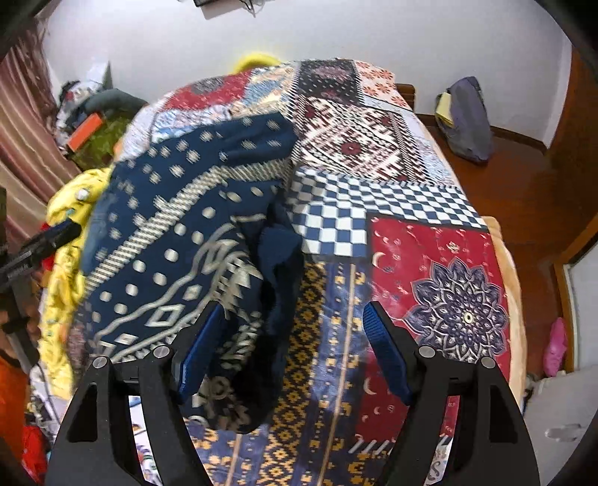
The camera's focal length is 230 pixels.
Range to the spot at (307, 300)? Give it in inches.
7.8 in
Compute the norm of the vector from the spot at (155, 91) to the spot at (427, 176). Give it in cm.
167.2 cm
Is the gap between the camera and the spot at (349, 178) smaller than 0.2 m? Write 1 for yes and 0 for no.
0
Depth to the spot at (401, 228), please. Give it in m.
0.212 m
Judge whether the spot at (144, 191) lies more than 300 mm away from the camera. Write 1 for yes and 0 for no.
0
